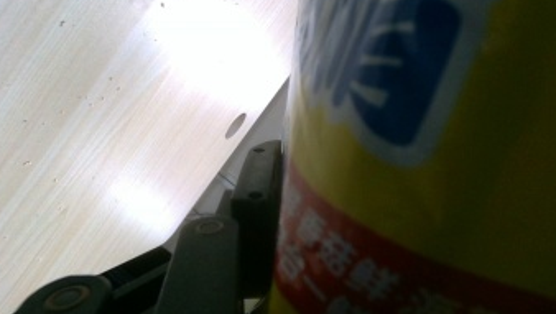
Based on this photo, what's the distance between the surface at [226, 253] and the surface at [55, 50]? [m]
Roughly 0.189 m in a straight line.
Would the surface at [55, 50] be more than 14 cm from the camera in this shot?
Yes.
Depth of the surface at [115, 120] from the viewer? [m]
Depth: 0.296 m.
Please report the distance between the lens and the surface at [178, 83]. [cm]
About 33.8 cm from the camera.
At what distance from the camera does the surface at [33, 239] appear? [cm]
Roughly 31.6 cm from the viewpoint.
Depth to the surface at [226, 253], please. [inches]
Depth: 2.9 in.
